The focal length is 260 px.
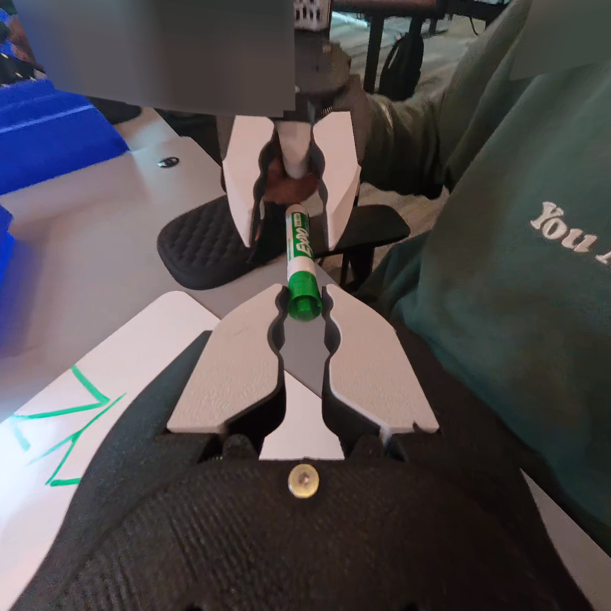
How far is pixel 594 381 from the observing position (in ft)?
0.509

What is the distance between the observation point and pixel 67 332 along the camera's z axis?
26.5cm

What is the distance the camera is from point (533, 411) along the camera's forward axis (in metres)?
0.182

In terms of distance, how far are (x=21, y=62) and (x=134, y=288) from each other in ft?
2.451

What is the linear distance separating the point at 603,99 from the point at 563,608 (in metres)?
0.261

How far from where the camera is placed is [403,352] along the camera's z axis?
0.281 feet

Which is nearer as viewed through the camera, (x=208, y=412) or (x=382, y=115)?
(x=208, y=412)

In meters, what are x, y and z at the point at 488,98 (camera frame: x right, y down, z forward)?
(0.174, -0.198, 0.245)

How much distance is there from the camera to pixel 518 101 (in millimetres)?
205

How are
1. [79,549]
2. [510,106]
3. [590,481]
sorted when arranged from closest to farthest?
[79,549]
[590,481]
[510,106]

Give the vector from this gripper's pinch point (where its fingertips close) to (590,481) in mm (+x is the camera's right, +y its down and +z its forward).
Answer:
(184, 122, 21)

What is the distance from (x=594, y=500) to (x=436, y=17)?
681mm

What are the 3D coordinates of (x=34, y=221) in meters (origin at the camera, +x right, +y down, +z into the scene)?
(-0.385, -0.120, 0.365)

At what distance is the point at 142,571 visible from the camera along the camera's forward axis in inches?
1.55

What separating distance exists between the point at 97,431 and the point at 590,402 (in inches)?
13.96

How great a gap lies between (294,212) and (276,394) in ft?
0.490

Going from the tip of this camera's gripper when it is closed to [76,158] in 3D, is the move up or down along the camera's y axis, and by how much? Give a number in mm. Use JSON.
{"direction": "up", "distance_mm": 236}

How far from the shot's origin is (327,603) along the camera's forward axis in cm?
3.7

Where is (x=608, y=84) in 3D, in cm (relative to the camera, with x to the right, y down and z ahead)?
(18.9, -13.8, 16.0)

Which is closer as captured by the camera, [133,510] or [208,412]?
[133,510]

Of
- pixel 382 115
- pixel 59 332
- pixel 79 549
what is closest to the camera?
pixel 79 549

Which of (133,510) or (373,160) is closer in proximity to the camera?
(133,510)

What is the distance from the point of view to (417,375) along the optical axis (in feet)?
0.254

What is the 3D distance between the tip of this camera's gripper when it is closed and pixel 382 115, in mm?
280

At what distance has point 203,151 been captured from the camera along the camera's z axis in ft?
1.479

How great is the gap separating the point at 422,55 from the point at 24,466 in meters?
2.996

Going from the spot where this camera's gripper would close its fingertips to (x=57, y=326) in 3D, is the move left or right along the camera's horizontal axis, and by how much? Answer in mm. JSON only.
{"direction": "left", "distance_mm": 260}
